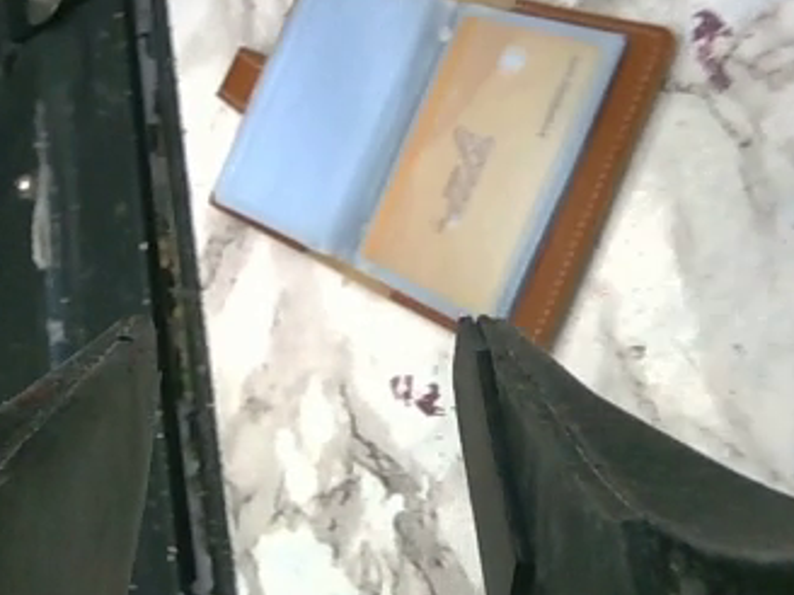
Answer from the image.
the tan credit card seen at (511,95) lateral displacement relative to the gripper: Right by 5.6 cm.
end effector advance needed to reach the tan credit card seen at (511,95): 13.2 cm.
